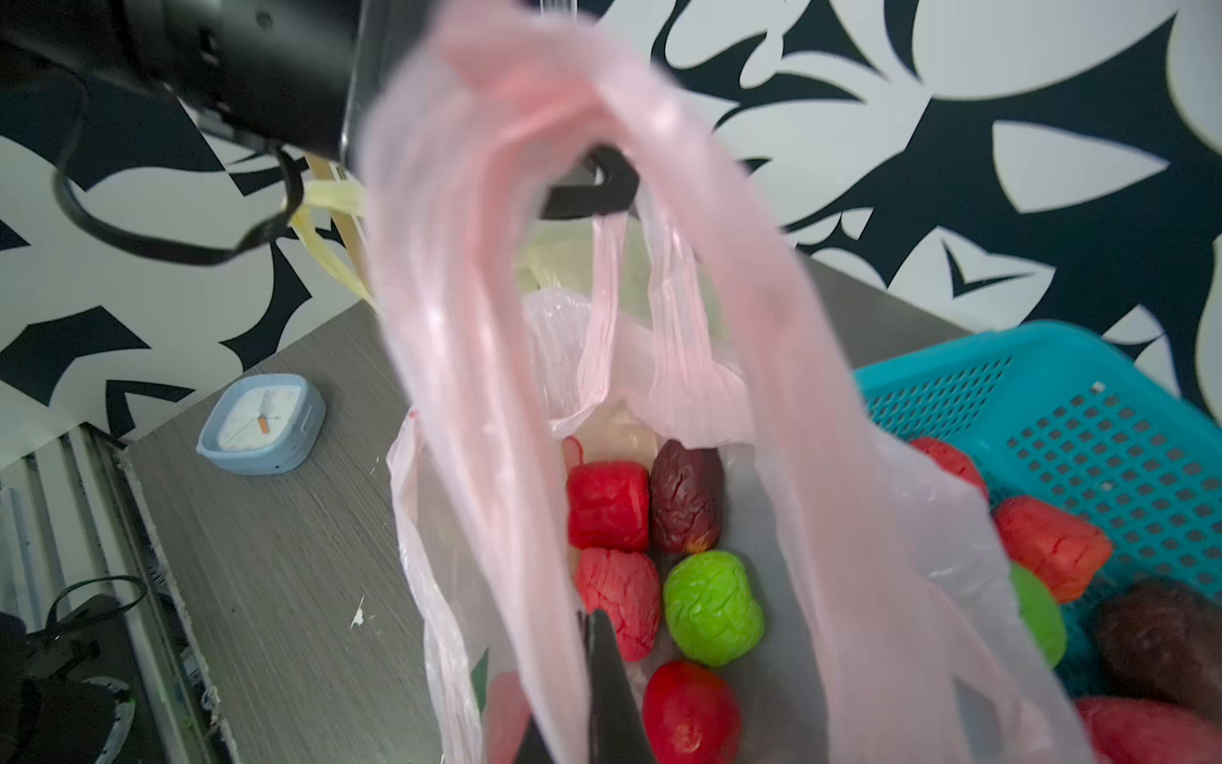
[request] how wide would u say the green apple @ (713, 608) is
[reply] ~5.4 cm
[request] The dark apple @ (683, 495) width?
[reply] ~4.8 cm
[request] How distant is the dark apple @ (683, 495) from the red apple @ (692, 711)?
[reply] ~10.6 cm
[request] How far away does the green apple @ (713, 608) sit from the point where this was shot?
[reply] ~24.8 cm
